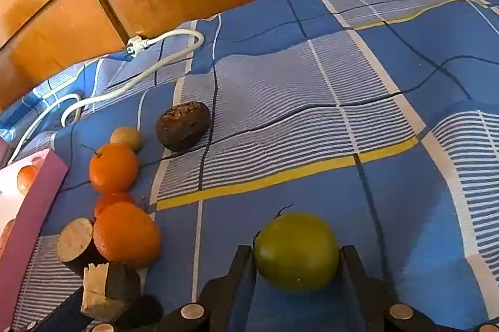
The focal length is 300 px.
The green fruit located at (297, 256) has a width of 32 millimeters.
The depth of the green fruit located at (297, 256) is 107 millimeters.
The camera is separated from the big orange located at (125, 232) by 136 millimeters.
